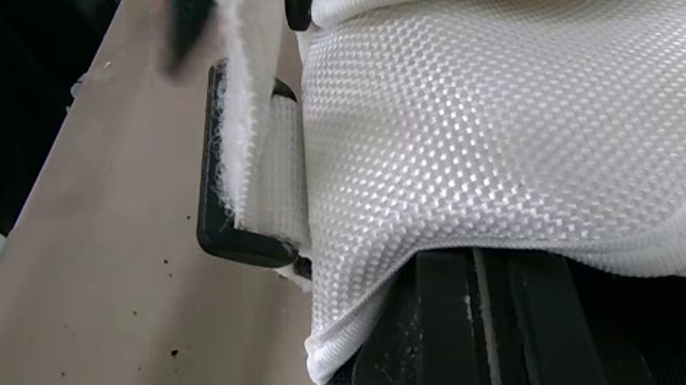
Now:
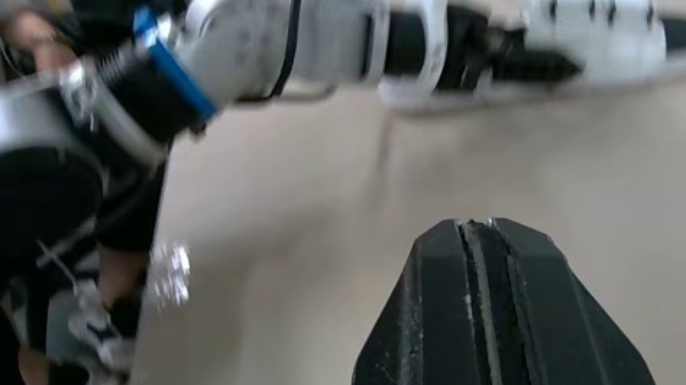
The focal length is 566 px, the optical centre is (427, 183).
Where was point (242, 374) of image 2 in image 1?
[188, 98]
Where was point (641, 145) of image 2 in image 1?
out of view
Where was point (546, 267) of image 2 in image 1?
on the gripper
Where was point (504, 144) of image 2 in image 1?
out of view
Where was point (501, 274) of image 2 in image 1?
on the gripper
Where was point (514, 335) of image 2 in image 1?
on the gripper
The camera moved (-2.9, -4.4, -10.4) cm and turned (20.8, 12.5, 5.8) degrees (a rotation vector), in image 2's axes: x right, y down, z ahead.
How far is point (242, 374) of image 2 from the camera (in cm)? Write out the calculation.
Same point in image 1: (188, 98)
Lens distortion: small
Without the rotation = (188, 98) rotated by (-20.8, -12.5, -5.8) degrees = (19, 345)
Disparity in x = 19 - 242 = -223 px
Pixels from centre = 19 - 427 = -408 px
Depth = (focal length * move right - pixels from centre * move ahead) / disparity = (566 * (-2.9) - (-408) * (-10.4)) / (-223) = (-1641.4 - 4243.2) / (-223) = -5884.6 / (-223) = 26.4 cm
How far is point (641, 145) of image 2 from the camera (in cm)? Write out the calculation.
Same point in image 1: out of view, so can't triangulate
Depth ~ 34.2 cm
